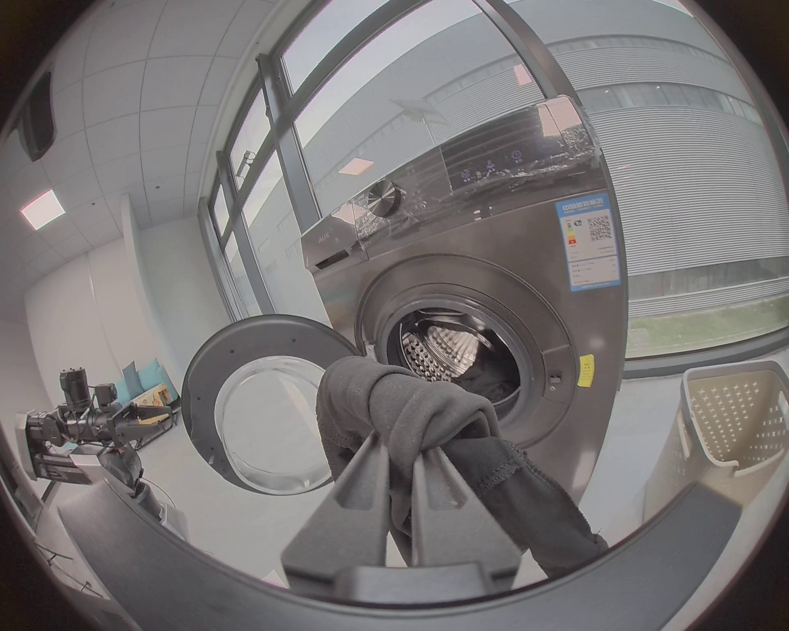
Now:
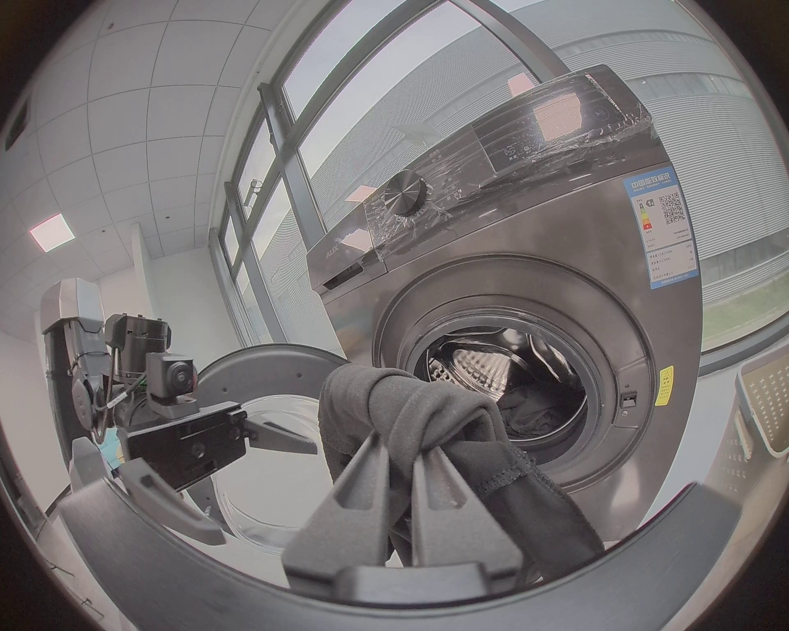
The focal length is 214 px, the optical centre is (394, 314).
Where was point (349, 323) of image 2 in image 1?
[336, 298]
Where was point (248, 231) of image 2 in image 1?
[238, 201]
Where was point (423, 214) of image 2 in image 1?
[397, 217]
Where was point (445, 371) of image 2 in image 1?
[420, 345]
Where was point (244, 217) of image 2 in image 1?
[235, 187]
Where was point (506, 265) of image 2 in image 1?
[458, 263]
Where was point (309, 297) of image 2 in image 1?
[297, 268]
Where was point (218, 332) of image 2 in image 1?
[209, 302]
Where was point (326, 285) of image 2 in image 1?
[317, 265]
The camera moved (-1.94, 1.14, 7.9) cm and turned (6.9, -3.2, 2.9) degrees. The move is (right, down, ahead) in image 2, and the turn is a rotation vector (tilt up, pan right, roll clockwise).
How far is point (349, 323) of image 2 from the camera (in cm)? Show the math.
In image 1: (336, 298)
Lens distortion: small
With the camera's turn undone = (336, 298) rotated by (-6.9, 3.2, -2.9) degrees = (349, 326)
Parallax in y = 326 − 323 = 3 px, too small to triangulate
Estimated depth ≈ 42.2 cm
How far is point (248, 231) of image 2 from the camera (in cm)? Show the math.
In image 1: (238, 201)
Lens distortion: too large to triangulate
Estimated depth ≈ 220.1 cm
